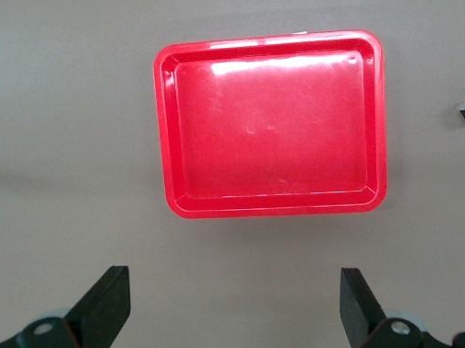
Q1. Quick check: the red tray wider than 6 in?
A1. Yes

Q2. The red tray — depth, in inches?
A2. 21.5 in

